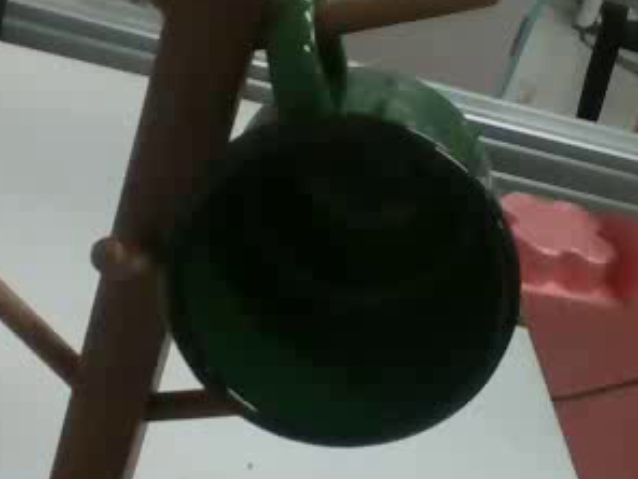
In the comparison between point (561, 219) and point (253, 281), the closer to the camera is point (253, 281).
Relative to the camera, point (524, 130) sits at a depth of 117.7 cm.
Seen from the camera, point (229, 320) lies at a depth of 36.7 cm.
